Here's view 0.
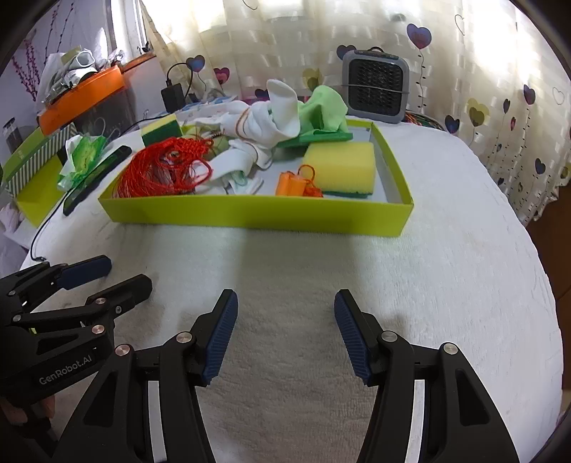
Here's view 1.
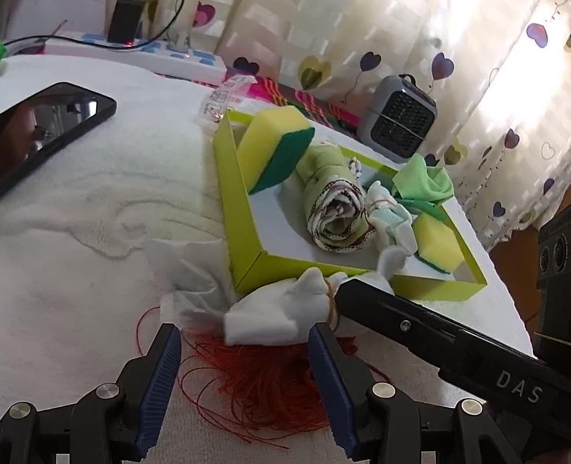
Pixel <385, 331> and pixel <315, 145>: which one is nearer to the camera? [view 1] pixel <385, 331>
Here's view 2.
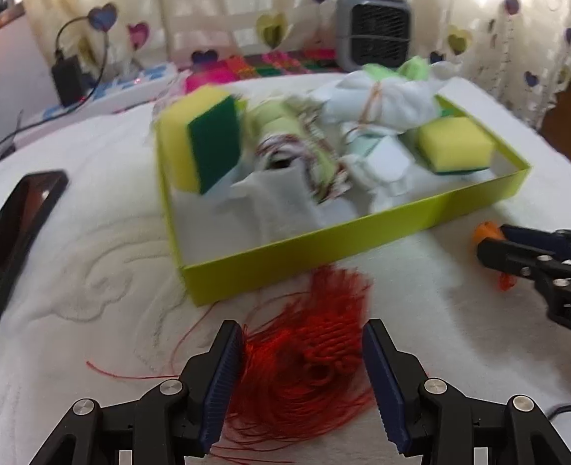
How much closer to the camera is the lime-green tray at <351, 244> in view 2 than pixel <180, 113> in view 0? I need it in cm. 22.8 centimetres
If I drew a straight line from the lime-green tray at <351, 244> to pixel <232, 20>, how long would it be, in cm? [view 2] 43.9 centimetres
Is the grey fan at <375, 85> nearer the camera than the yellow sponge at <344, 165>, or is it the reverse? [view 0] the yellow sponge
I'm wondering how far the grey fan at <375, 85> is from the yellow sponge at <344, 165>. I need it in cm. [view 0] 25.9 centimetres
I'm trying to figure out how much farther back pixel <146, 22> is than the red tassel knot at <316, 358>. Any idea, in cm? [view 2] 23.6 centimetres
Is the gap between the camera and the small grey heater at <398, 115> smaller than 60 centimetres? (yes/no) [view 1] yes
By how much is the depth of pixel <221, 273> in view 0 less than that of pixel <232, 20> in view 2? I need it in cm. 25.9 centimetres
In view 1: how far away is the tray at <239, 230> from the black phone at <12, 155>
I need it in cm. 15.4 centimetres
